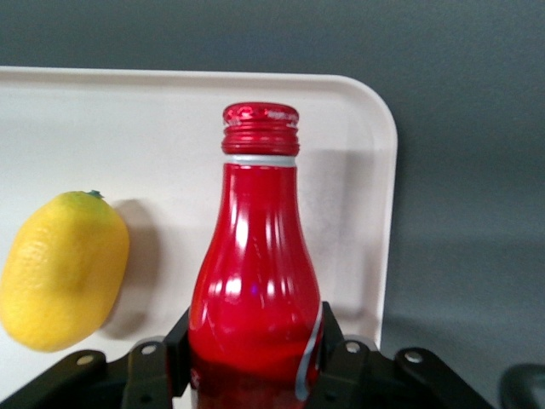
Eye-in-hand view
**What is the Euclidean distance between the point at x=458, y=193 and the point at x=400, y=208?
[1] 1.2 inches [2] 0.1 inches [3] 0.3 inches [4] 0.6 inches**
[1] 1.2 inches

**From where the camera stands, is the point at x=260, y=335 or the point at x=372, y=309 closer?
[1] the point at x=260, y=335 [2] the point at x=372, y=309**
[1] the point at x=260, y=335

**closest to cam between the point at x=440, y=345 and the point at x=84, y=377?
[1] the point at x=84, y=377 [2] the point at x=440, y=345**
[1] the point at x=84, y=377

